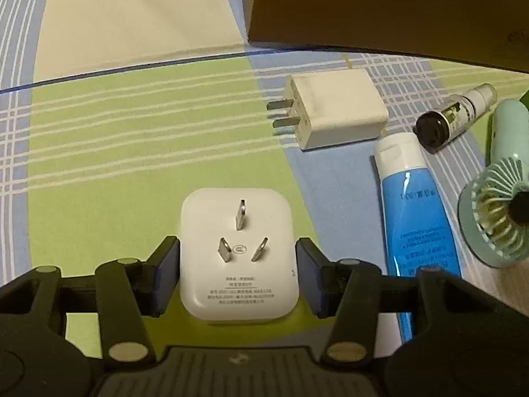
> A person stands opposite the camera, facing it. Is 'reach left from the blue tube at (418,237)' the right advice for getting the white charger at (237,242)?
no
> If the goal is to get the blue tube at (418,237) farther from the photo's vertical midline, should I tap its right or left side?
left
